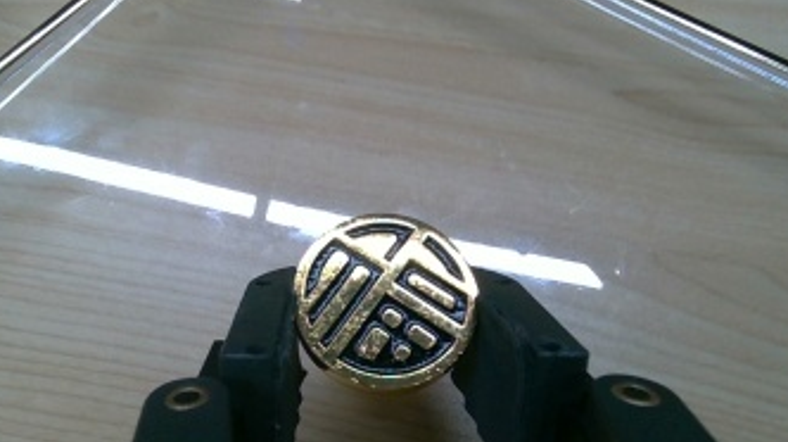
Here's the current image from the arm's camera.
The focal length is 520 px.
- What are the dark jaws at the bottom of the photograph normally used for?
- Grasping and holding objects.
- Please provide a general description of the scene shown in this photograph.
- A round, gold-coloured object with a black geometric pattern is held between two dark gripper fingers. Behind it is a light wood-grain surface, seemingly covered by a clear, glossy material with transparent edges near the upper corners. A bright strip of reflected light runs across the glossy surface.
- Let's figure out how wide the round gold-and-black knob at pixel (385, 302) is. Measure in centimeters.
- 3.2 centimeters
